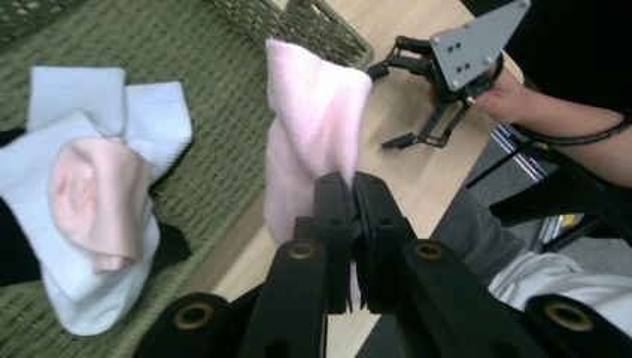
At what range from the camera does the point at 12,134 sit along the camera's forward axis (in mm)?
261

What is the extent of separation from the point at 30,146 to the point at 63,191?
0.048 m

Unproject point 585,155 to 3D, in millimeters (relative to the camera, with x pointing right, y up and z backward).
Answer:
(358, 31, -427)

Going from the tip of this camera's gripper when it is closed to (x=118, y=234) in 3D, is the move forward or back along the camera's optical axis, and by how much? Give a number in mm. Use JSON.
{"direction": "forward", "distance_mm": 111}

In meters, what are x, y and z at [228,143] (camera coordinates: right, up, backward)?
(-0.088, 0.036, -0.326)

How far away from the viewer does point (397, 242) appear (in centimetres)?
7.9

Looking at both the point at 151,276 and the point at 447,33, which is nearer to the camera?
the point at 151,276

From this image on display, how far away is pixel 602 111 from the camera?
1.352 feet

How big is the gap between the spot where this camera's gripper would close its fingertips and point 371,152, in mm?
284

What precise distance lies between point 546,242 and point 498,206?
95.3 cm

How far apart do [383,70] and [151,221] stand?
0.295 meters

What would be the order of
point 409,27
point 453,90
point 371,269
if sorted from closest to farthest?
point 371,269 → point 453,90 → point 409,27

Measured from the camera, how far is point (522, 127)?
1.366ft

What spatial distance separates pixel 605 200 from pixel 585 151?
98 millimetres

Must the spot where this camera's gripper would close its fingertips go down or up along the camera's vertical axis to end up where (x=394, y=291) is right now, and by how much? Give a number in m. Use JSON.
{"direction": "down", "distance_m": 0.021}

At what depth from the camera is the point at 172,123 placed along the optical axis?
0.303 metres

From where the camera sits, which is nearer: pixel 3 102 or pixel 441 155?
pixel 3 102

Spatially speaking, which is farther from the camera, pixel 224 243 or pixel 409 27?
pixel 409 27

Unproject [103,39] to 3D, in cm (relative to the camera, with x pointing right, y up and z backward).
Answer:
(-20.3, 13.3, -30.6)

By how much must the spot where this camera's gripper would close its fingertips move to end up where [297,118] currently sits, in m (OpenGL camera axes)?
(-0.016, 0.030, -0.005)

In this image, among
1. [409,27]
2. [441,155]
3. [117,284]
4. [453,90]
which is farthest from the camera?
[409,27]

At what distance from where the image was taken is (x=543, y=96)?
15.35 inches

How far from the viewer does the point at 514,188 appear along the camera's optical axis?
142.1 cm

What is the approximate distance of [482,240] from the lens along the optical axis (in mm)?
491

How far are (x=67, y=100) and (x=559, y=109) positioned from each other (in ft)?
1.726

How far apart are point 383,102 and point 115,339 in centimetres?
36.9

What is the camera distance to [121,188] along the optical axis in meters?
0.232
